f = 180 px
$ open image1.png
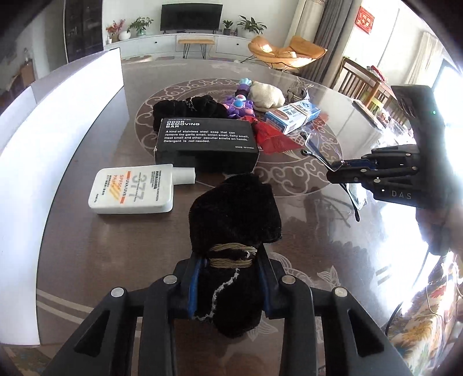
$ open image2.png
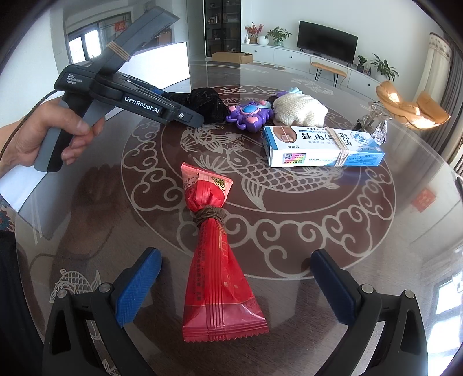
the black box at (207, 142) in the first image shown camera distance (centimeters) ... 16.3
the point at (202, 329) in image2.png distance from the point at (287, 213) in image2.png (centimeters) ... 10.2
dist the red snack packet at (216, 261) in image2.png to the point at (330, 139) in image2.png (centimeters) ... 15.6
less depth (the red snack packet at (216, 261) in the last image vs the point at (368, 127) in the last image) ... red snack packet at (216, 261) in the last image
